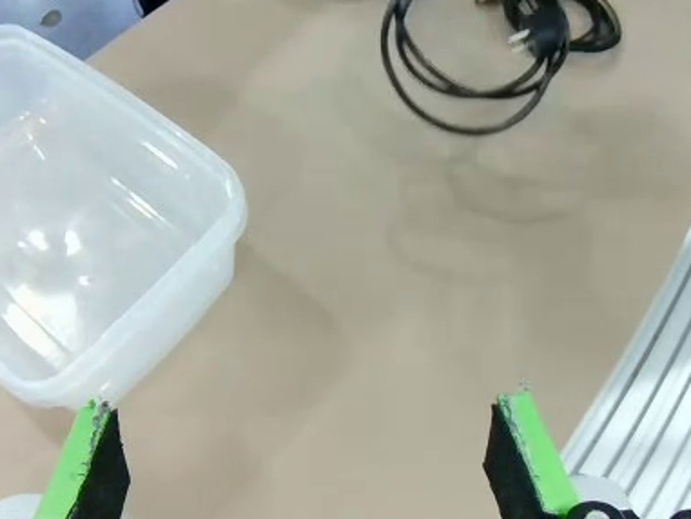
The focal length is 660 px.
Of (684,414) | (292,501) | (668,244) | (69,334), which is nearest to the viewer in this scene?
(292,501)

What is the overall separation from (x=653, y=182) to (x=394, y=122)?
26.1 centimetres

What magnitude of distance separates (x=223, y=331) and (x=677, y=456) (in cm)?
47.7

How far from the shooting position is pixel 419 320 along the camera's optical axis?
514 millimetres

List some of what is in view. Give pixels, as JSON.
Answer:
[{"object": "held cable", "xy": [452, 69]}]

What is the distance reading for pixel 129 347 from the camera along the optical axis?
0.399m

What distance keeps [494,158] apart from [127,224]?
336mm

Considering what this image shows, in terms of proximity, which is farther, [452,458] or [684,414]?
[684,414]

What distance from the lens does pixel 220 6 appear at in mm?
694

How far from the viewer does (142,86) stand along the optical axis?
0.630 metres

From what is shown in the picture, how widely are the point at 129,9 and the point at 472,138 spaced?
1.790 meters

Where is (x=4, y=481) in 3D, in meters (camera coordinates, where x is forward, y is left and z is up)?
(0.433, 0.256, -0.171)

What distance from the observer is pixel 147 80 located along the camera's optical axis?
2.080 ft

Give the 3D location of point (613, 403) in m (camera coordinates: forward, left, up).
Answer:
(0.635, -0.280, -0.150)

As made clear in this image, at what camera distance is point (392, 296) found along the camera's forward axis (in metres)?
0.523

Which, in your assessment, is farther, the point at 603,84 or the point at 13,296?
the point at 603,84

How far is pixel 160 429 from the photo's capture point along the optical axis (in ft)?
1.517

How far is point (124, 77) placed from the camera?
637 mm
